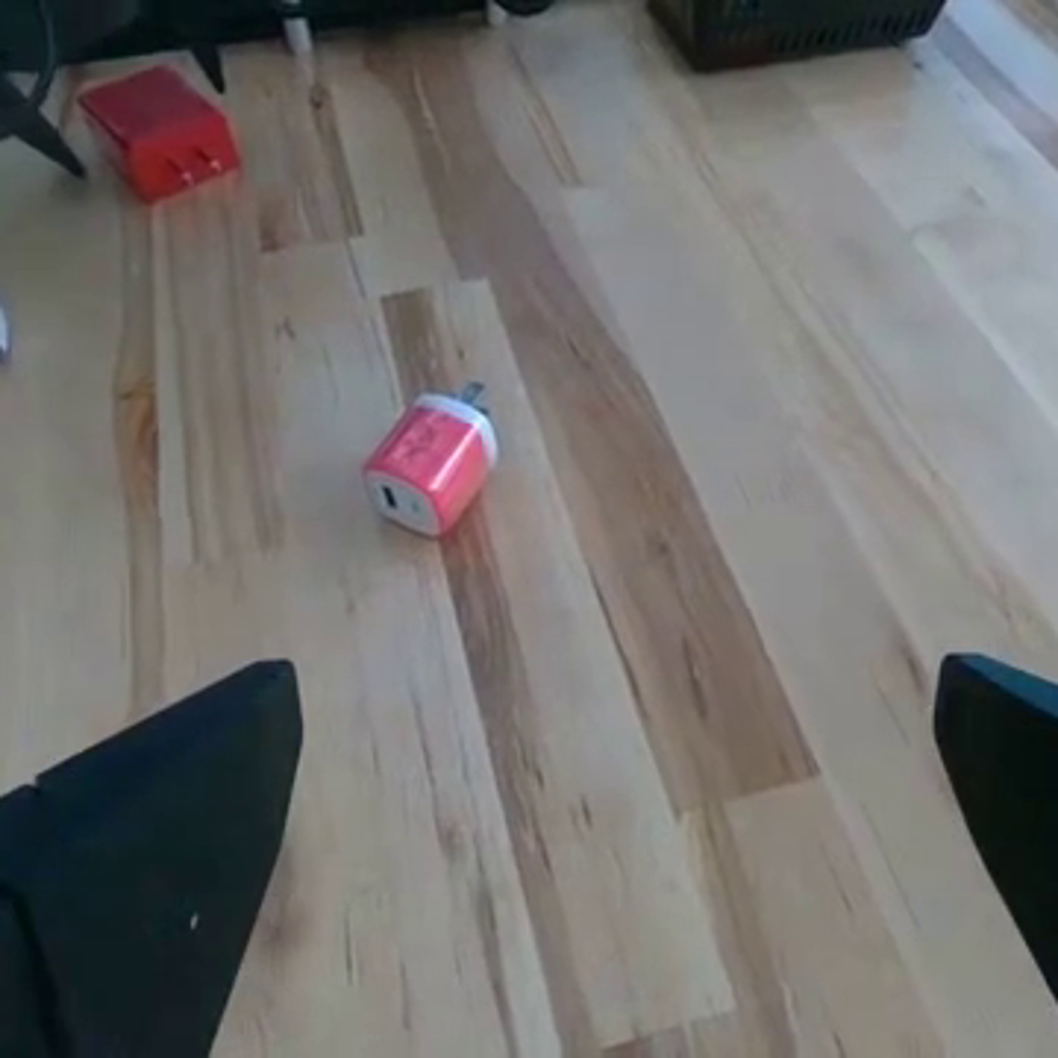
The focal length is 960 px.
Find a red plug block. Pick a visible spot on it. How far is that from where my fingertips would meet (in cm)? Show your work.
Where the fingertips would meet: at (643, 689), depth ≈ 10.9 cm
Red plug block: at (160, 127), depth ≈ 40.4 cm
Forward = object depth - fingertip depth = 40.4 - 10.9 = 29.5 cm
Right of the fingertips ≈ -17.6 cm
Down from the fingertips ≈ -18.8 cm
Total distance = √(forward² + right² + down²) = √(29.5² + (-17.6)² + (-18.8)²) = 39.2 cm
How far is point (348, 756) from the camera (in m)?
0.268
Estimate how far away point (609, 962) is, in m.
0.236
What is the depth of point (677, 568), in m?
0.305
